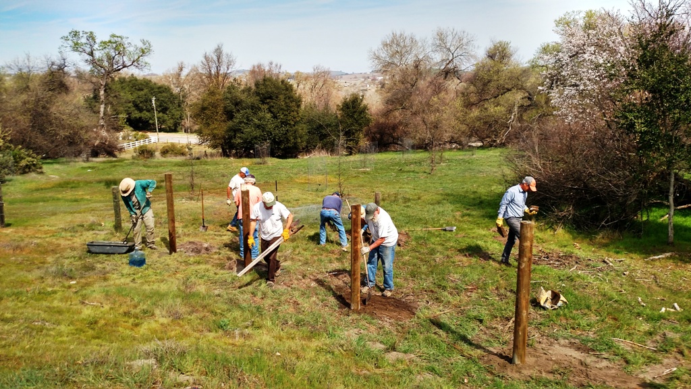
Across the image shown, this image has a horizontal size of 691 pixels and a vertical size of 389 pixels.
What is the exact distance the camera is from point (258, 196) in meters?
9.70

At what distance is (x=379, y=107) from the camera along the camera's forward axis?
165 feet

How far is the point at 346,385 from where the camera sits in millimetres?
5246

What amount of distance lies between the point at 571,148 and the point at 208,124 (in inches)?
1280

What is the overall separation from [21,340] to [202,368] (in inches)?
88.4

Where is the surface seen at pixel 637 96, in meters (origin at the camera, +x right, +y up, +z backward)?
(8.10, 2.71, -12.80)

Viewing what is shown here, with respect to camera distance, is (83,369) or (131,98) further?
(131,98)

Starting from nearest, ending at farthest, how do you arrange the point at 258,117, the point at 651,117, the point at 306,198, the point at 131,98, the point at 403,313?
1. the point at 403,313
2. the point at 651,117
3. the point at 306,198
4. the point at 258,117
5. the point at 131,98

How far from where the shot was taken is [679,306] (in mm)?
7820

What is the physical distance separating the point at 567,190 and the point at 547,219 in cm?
116

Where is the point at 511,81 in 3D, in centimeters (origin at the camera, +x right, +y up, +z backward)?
(1552, 1055, -4306)

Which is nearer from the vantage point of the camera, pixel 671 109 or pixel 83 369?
pixel 83 369

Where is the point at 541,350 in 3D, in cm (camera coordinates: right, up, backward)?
(277, -221, -652)

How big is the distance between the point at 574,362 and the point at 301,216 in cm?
931

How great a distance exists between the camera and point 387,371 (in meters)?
5.73

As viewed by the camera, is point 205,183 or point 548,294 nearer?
point 548,294

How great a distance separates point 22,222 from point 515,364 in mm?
14329

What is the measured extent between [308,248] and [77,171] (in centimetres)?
2280

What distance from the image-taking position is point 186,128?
215ft

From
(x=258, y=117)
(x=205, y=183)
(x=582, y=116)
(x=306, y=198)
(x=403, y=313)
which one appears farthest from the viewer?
(x=258, y=117)

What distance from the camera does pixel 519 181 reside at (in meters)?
15.7

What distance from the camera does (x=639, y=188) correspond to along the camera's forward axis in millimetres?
12008

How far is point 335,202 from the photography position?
1113 cm
